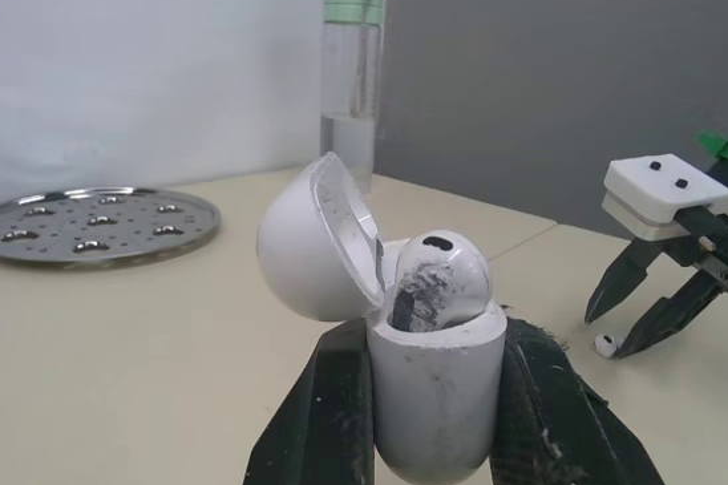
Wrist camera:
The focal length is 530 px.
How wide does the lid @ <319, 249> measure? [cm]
1.9

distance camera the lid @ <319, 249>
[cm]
7.2

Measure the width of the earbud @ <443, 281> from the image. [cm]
1.4

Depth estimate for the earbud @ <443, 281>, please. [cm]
7.3

